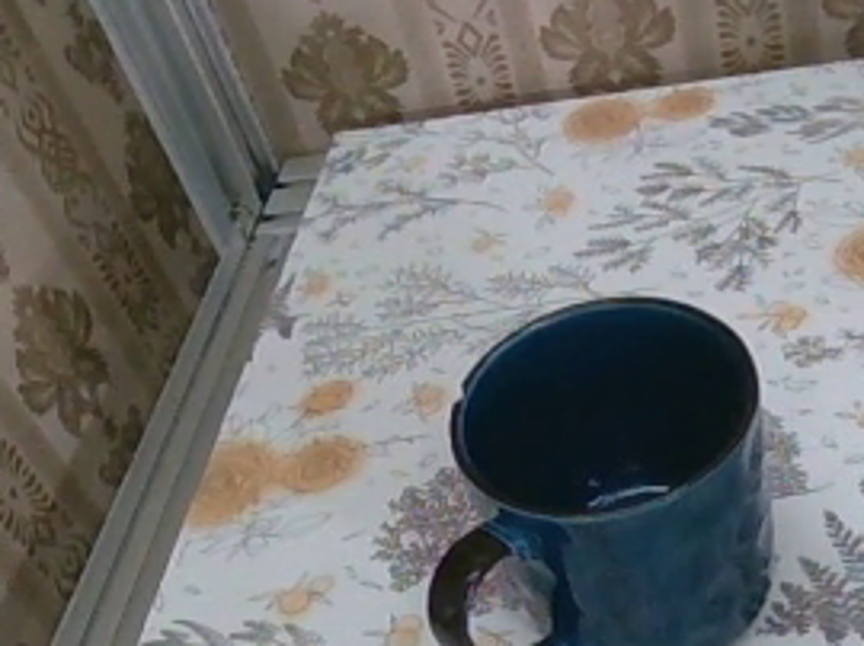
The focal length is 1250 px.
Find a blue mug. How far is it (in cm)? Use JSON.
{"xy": [606, 426], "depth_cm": 40.2}
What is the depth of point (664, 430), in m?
0.399
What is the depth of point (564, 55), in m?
0.643
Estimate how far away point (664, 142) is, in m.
0.596
